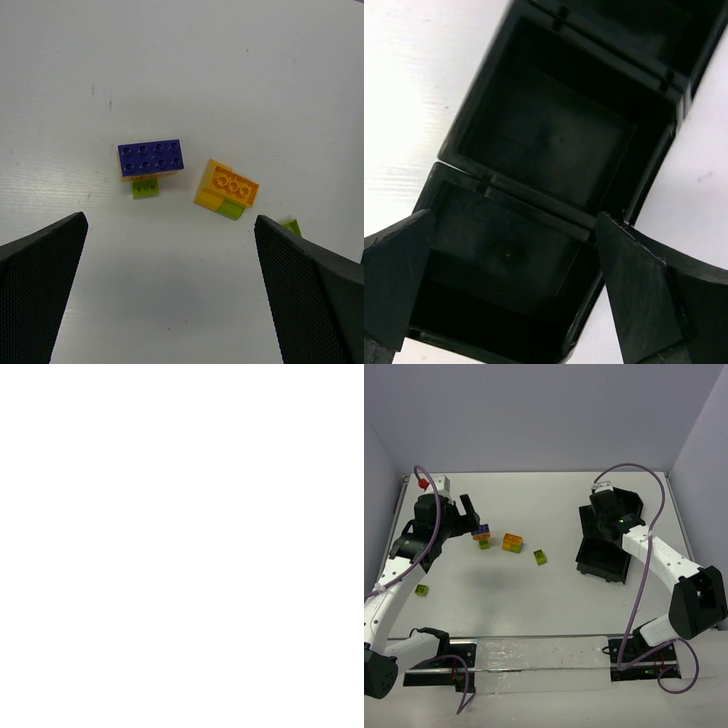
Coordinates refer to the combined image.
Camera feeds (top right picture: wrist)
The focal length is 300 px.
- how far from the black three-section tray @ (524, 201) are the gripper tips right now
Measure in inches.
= 3.3
